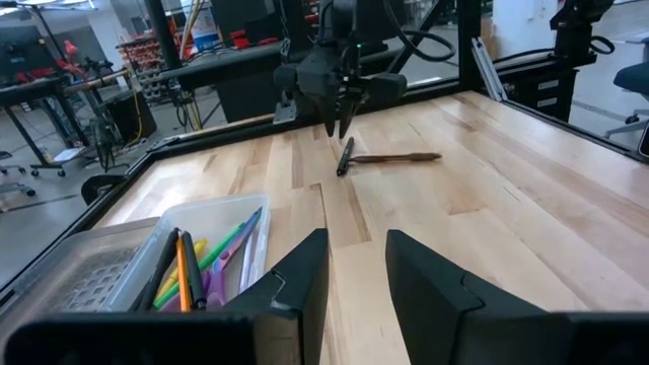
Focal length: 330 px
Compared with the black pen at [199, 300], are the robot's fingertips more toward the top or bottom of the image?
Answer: Top
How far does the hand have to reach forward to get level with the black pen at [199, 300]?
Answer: 141 mm
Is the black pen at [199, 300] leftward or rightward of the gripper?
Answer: Left
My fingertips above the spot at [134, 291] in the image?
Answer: Yes
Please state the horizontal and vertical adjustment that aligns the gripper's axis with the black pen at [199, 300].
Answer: 125 mm to the left, then 140 mm down
